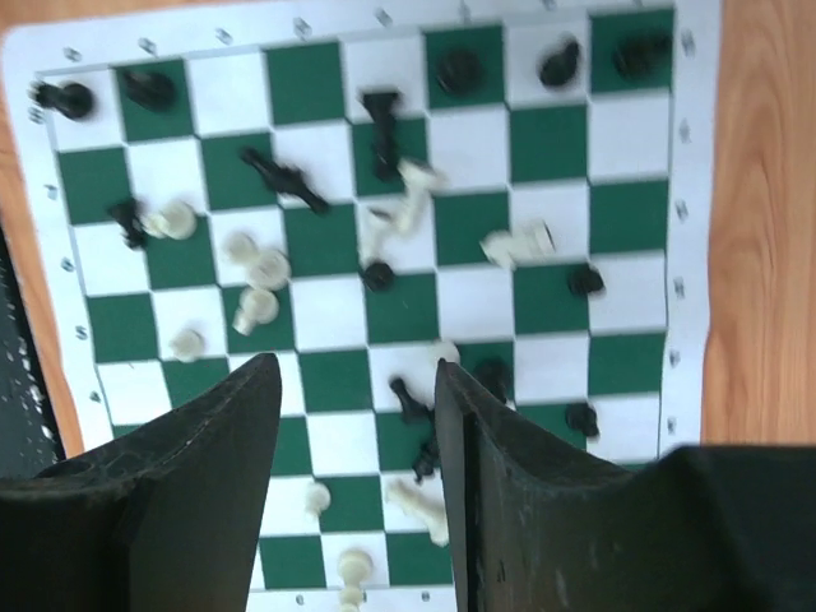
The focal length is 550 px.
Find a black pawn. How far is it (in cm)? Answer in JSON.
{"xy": [459, 69], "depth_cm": 24.1}
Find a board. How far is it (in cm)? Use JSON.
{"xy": [583, 156], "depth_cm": 25.5}
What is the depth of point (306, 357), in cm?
28.6
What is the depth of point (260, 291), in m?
0.27
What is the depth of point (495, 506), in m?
0.07
